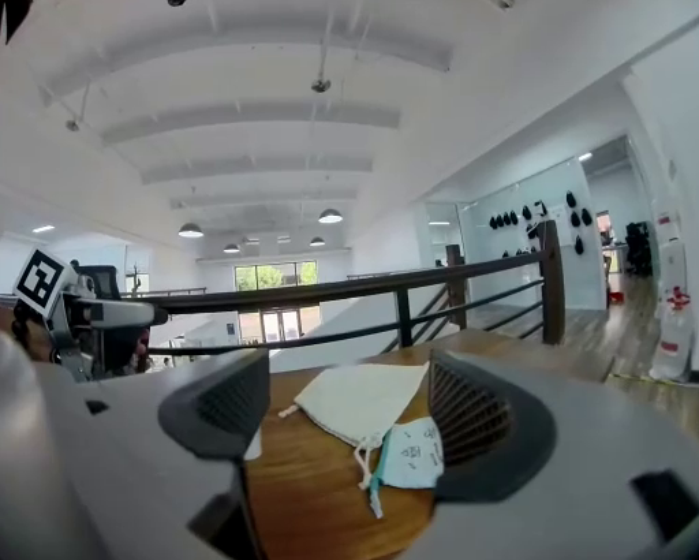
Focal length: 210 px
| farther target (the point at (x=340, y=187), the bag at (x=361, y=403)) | point at (x=340, y=187) |
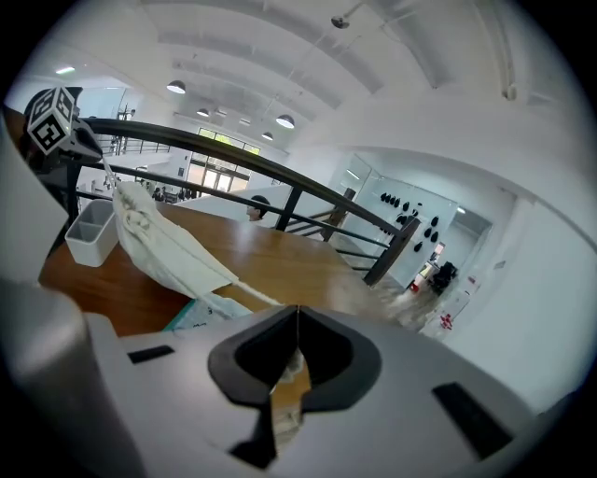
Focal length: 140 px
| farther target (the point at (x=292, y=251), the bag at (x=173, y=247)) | point at (x=292, y=251) |
